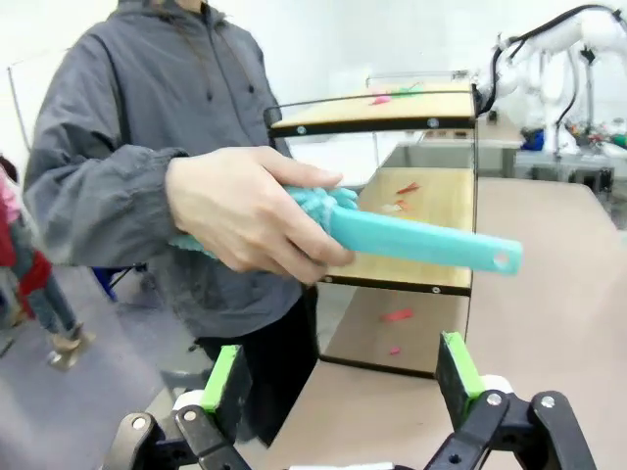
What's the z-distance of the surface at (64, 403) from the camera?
141.5 cm from the camera.
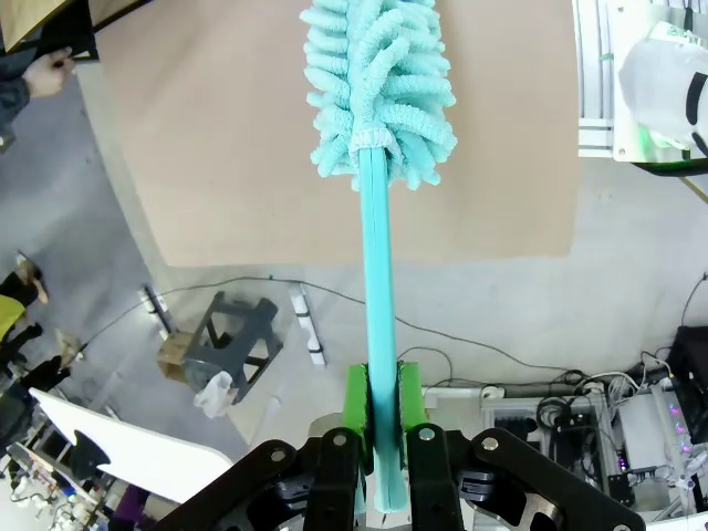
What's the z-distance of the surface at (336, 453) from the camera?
9.8 cm from the camera.
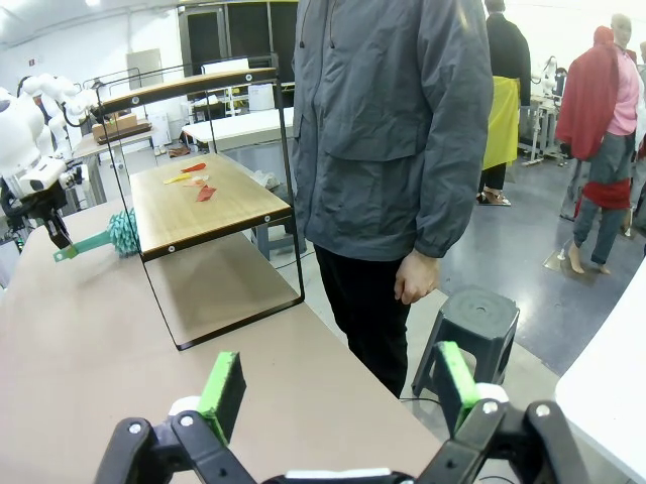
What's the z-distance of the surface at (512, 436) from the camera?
8.4 cm from the camera.
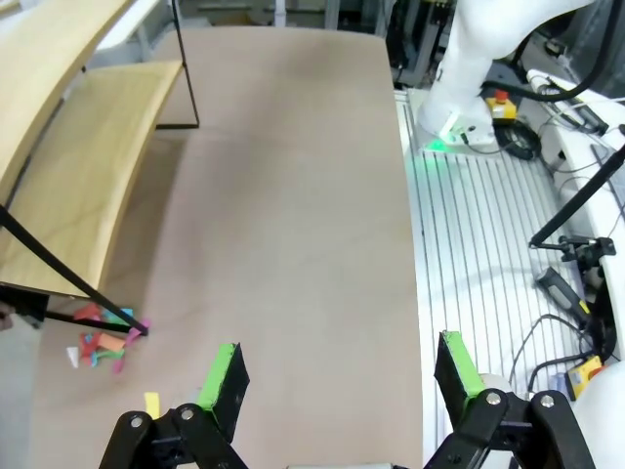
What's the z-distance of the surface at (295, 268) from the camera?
52.7 cm from the camera.
